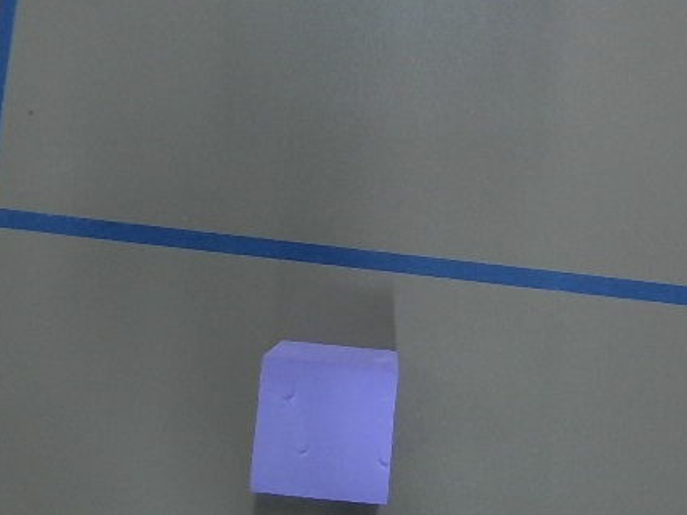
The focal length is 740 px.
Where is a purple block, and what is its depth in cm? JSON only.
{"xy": [321, 443], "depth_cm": 32.6}
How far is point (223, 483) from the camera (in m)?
0.39
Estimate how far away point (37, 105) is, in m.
0.39
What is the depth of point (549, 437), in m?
0.39
